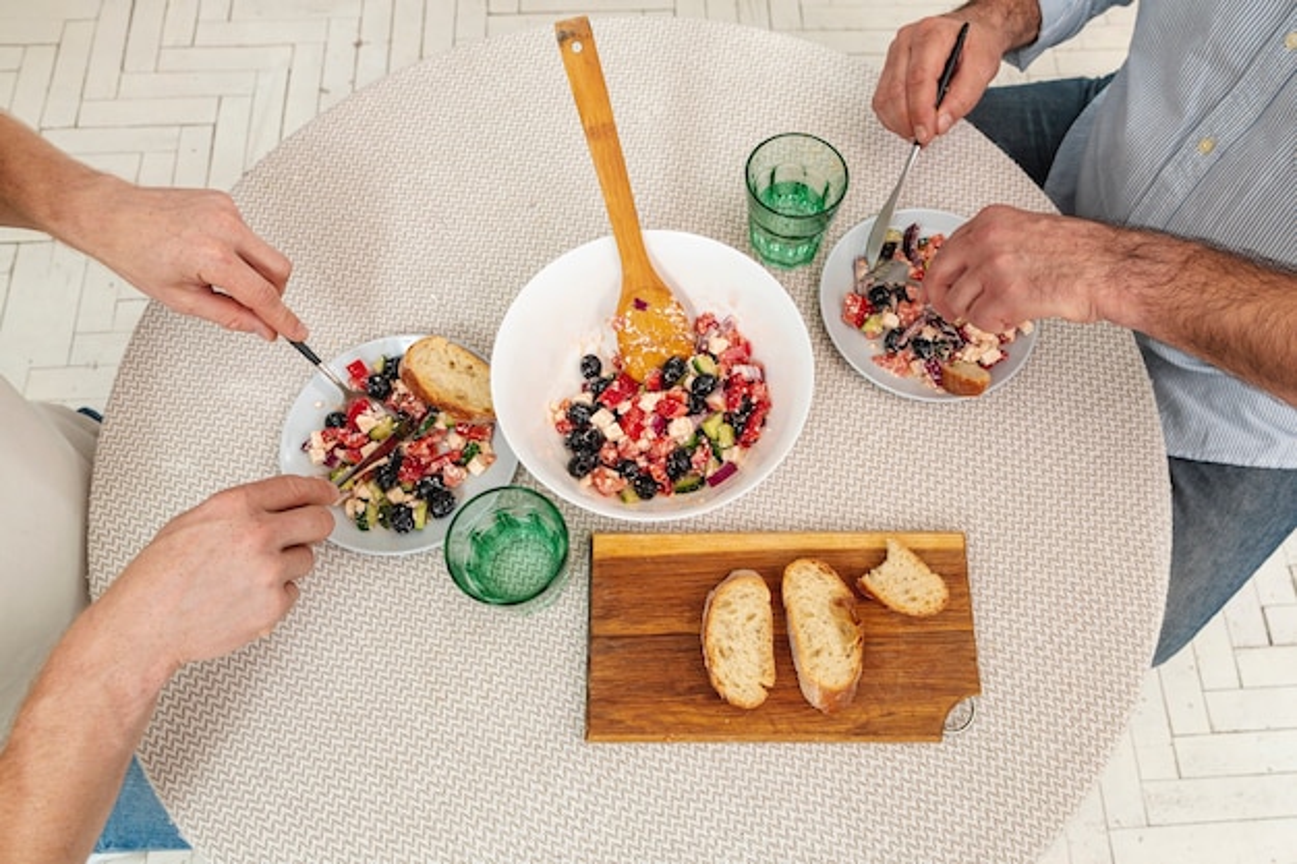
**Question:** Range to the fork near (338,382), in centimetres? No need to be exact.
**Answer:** 127 centimetres

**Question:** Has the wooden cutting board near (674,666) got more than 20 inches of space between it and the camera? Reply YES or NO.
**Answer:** YES

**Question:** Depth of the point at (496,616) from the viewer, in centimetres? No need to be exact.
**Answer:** 122 centimetres

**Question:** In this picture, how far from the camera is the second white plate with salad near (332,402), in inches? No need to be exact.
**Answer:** 50 inches

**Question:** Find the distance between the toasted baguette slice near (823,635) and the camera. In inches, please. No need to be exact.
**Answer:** 46 inches

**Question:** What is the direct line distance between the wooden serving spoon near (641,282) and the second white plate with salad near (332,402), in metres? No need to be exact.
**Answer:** 0.30 metres

